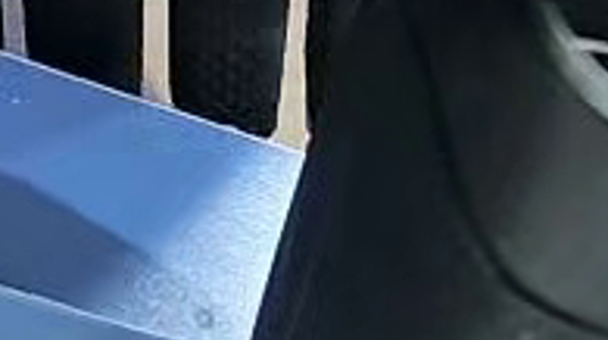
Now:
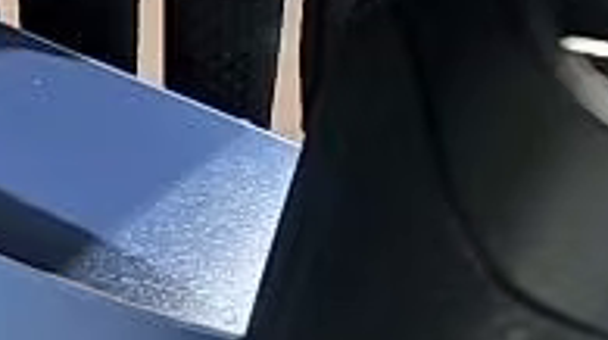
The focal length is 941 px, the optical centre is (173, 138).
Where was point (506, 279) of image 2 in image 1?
on the gripper
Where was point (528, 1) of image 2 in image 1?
on the gripper
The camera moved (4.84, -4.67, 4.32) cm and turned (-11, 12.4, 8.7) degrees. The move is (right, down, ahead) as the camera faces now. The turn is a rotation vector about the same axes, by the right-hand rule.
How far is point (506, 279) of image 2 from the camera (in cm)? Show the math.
Same point in image 1: it moves with the camera, so can't triangulate
Depth by eye: about 5.9 cm
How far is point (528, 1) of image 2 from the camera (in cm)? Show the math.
Same point in image 1: it moves with the camera, so can't triangulate
Depth by eye: about 5.7 cm
